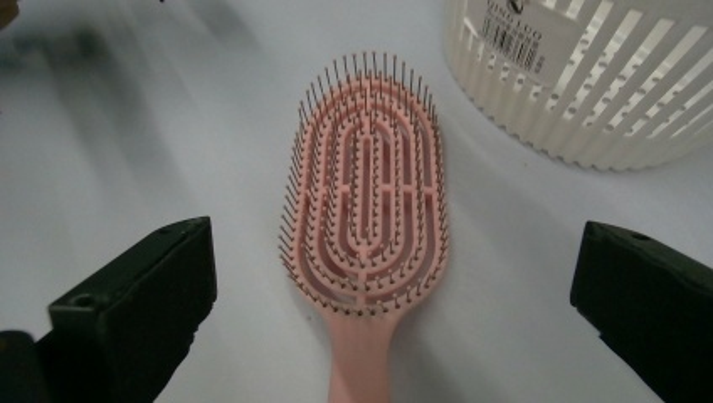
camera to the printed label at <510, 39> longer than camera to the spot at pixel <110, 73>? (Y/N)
N.
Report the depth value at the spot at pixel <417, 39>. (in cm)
I'd estimate 22.1 cm.
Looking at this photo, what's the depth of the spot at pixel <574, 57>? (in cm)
12.9 cm, roughly.
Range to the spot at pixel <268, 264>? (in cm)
The camera is 17.1 cm from the spot at pixel <268, 264>.
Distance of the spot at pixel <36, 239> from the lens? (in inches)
It's about 7.5 in away.
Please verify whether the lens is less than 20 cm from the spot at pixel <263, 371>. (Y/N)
Y.
